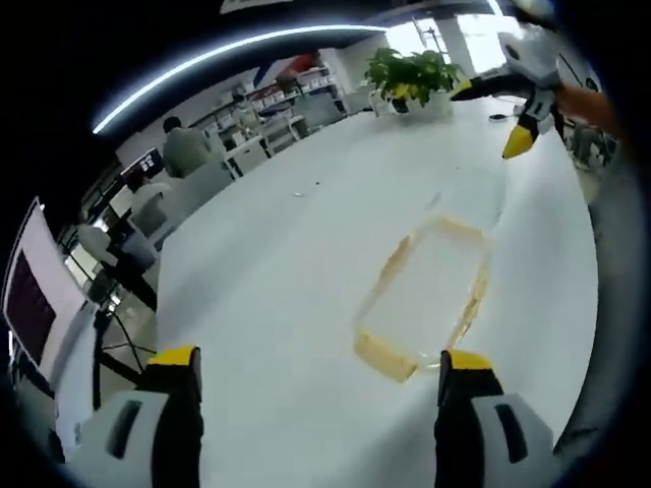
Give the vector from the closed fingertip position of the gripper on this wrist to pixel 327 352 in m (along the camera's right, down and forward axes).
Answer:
(0.009, 0.052, 0.079)

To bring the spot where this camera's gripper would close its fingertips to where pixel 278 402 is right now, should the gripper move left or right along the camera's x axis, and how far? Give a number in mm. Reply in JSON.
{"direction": "left", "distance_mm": 41}

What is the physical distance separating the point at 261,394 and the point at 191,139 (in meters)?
2.552

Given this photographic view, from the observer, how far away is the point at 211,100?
12.948 feet

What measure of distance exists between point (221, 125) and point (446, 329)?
19.669 ft

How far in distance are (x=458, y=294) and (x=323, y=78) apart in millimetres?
6252

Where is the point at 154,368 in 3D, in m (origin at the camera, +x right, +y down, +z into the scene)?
(-0.076, 0.053, 0.065)

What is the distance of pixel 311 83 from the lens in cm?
424.1

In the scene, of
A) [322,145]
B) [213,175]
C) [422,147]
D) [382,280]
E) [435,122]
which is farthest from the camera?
[213,175]

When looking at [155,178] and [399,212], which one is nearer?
[399,212]

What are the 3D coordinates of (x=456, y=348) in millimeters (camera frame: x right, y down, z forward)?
(123, 87, 152)

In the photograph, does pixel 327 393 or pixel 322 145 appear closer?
pixel 327 393

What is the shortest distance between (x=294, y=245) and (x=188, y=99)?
600.4 cm

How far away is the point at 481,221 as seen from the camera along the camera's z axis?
236mm

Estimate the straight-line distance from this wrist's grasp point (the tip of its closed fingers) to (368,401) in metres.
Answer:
0.096

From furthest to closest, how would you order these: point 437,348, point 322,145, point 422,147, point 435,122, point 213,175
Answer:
point 213,175
point 322,145
point 435,122
point 422,147
point 437,348

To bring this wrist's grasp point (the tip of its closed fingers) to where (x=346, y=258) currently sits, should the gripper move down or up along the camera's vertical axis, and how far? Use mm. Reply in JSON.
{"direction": "up", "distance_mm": 42}

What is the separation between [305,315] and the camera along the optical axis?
248mm

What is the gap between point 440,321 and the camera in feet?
0.580

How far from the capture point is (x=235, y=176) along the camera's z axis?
8.681 feet

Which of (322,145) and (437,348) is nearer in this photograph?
(437,348)

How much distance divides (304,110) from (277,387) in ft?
9.080

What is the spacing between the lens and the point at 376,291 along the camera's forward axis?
0.769 feet

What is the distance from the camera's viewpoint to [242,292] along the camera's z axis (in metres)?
0.323

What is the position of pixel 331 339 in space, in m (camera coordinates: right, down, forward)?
(0.011, 0.091, 0.214)

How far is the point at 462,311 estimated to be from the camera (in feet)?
0.567

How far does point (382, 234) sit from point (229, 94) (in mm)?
6207
